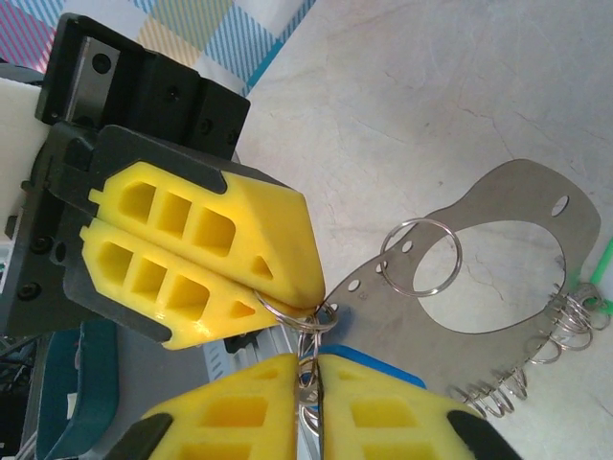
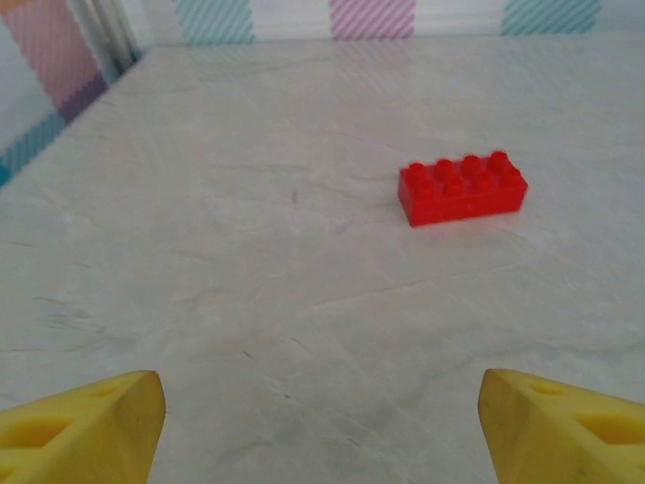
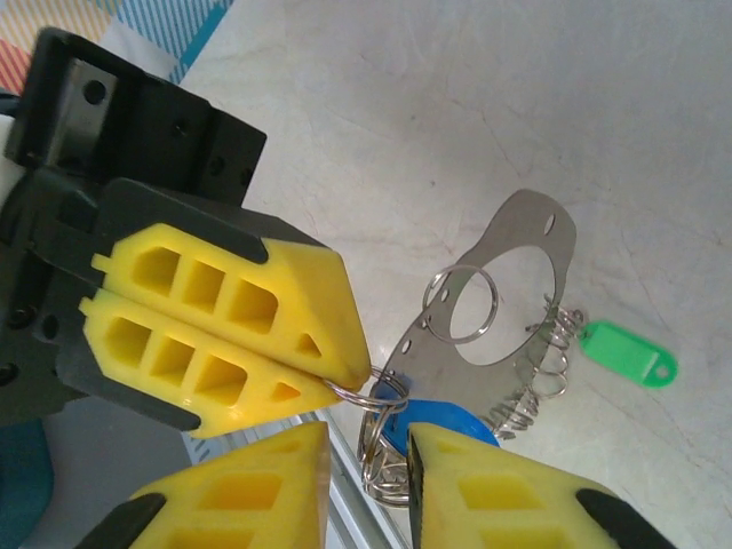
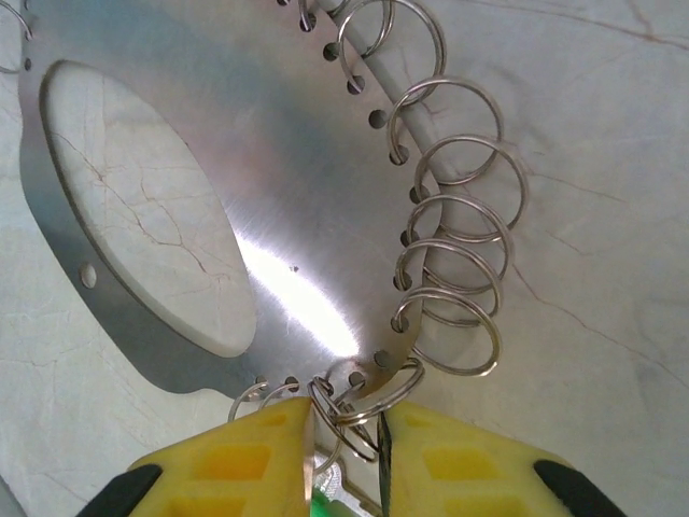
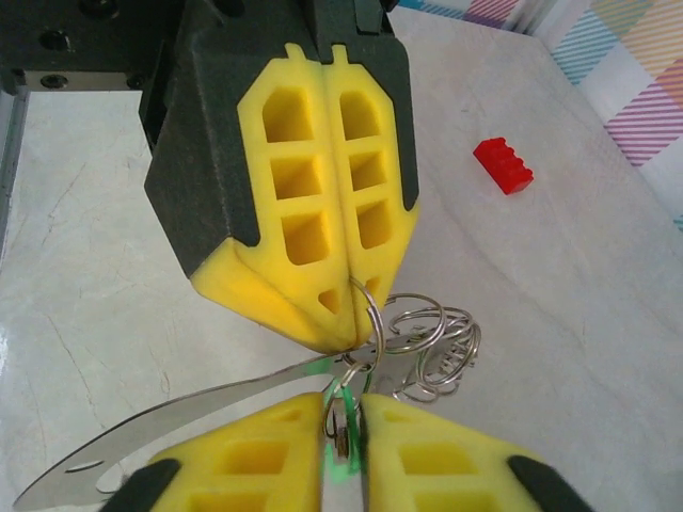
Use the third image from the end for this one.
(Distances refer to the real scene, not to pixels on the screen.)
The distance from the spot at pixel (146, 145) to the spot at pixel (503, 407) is 23.2 centimetres.
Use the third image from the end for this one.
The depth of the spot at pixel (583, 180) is 27.2 centimetres.
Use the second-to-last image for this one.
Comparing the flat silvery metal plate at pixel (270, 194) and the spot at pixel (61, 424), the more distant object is the spot at pixel (61, 424).
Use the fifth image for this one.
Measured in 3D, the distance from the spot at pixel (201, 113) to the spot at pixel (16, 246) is 26.4 centimetres.
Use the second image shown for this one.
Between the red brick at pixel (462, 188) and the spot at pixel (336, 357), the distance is 11.4 centimetres.
